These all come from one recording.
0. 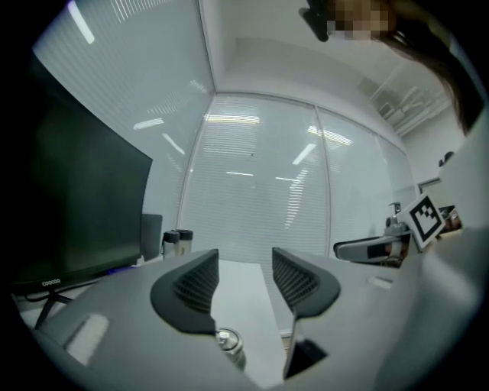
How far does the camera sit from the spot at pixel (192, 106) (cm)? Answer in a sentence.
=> Along the camera's viewing axis, the spot at pixel (192, 106) is 74.6 cm out.
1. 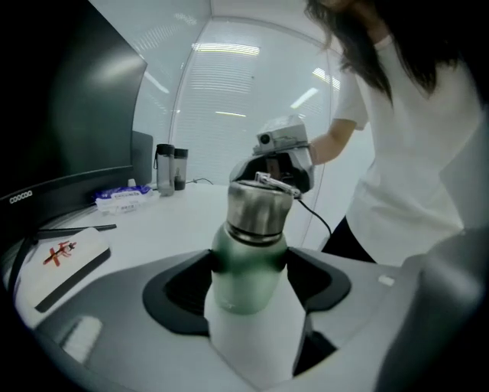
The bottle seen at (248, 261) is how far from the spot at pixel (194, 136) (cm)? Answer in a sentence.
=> In the real scene, the spot at pixel (194, 136) and the bottle seen at (248, 261) are separated by 82.6 cm, point to point.
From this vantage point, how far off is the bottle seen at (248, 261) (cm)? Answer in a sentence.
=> The camera is separated from the bottle seen at (248, 261) by 8.8 cm.
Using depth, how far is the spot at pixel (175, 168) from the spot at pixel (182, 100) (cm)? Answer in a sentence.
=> From the spot at pixel (175, 168) to the spot at pixel (182, 100) it is 56.1 cm.
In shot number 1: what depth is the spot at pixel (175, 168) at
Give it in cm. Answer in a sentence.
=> The depth at the spot at pixel (175, 168) is 47.5 cm.
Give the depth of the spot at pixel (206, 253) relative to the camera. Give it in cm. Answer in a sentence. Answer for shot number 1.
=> The camera is separated from the spot at pixel (206, 253) by 10.0 cm.
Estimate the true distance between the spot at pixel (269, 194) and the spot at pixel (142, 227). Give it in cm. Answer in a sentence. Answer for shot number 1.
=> The distance separating the spot at pixel (269, 194) and the spot at pixel (142, 227) is roughly 28.6 cm.
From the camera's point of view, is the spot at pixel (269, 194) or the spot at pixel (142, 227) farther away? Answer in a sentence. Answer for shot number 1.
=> Ranking the spot at pixel (142, 227) and the spot at pixel (269, 194) by depth, the farther comes out as the spot at pixel (142, 227).
